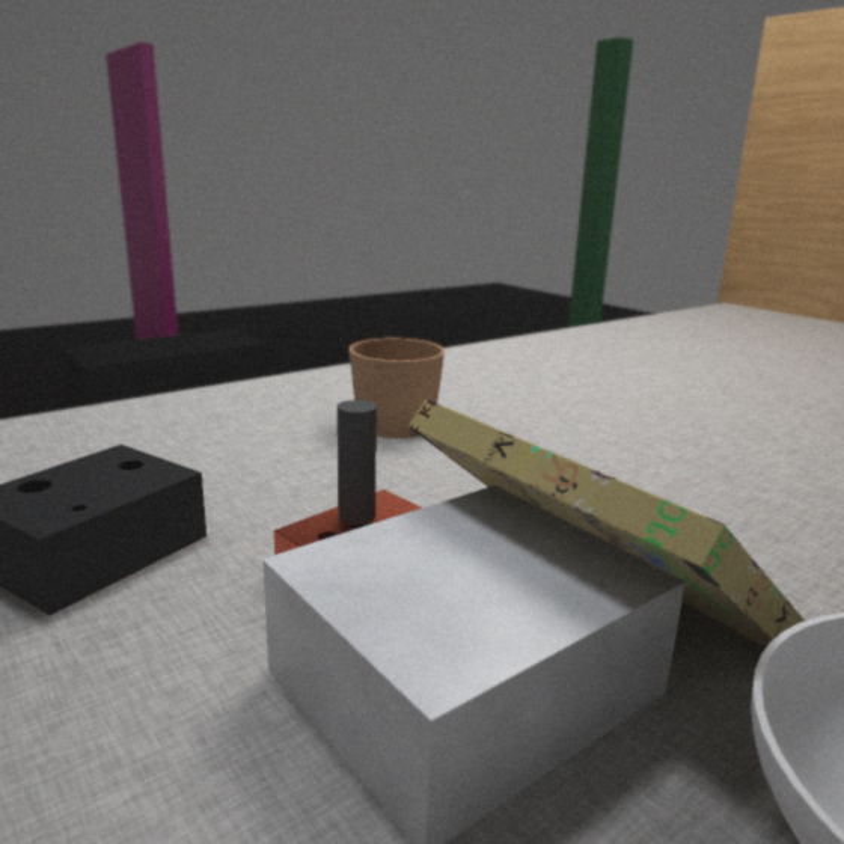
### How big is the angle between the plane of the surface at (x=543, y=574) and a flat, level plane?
0°

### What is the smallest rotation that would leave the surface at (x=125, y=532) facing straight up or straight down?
90°

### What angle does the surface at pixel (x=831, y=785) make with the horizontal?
35°

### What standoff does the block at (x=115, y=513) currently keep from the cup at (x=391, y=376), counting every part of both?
15.2 cm

